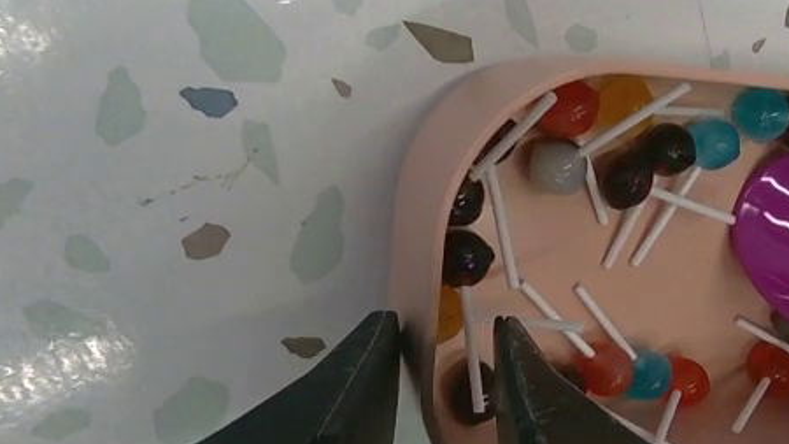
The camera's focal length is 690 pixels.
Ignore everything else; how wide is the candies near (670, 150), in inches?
0.5 inches
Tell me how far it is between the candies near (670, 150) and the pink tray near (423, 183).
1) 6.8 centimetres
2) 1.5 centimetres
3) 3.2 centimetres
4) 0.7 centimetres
1)
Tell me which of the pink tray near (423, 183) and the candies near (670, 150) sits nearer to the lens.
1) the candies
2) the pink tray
2)
